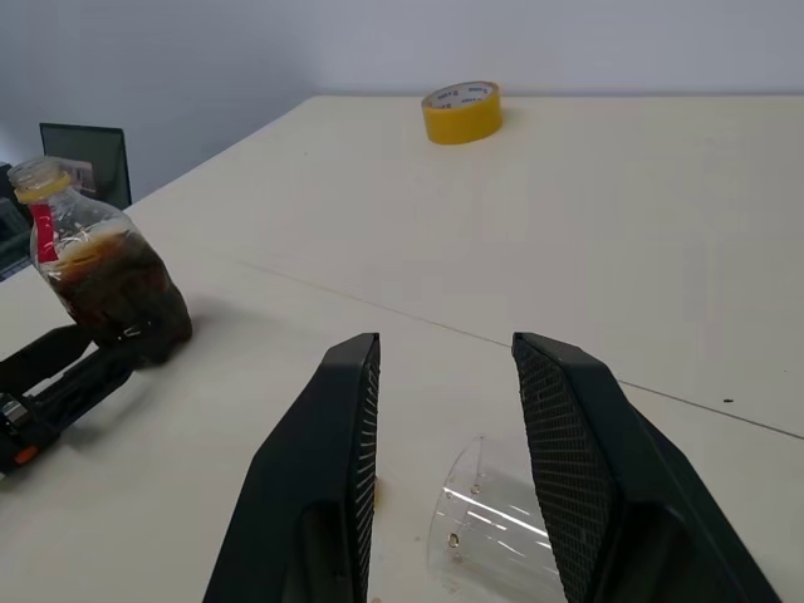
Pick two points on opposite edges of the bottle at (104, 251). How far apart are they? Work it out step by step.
Actual size ≈ 6.2 cm
Endpoints: (54, 290), (136, 227)
Apparent size = √((136 - 54)² + (290 - 227)²) = 103 px
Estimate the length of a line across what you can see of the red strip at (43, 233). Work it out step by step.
Actual size ≈ 3.4 cm
Endpoints: (39, 204), (48, 261)
Apparent size = √((48 - 39)² + (261 - 204)²) = 58 px
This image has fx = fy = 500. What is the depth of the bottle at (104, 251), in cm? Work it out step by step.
Depth = focal length × actual size / apparent size = 500 × 6.2 / 103 = 30.1 cm
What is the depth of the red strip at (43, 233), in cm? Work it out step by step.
Depth = focal length × actual size / apparent size = 500 × 3.4 / 58 = 29.3 cm
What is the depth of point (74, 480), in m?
0.29
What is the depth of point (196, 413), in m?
0.31
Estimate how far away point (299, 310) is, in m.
0.37
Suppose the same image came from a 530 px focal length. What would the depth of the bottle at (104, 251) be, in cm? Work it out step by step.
Depth = focal length × actual size / apparent size = 530 × 6.2 / 103 = 31.9 cm
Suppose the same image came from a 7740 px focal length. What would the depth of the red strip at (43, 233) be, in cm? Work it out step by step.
Depth = focal length × actual size / apparent size = 7740 × 3.4 / 58 = 453.7 cm
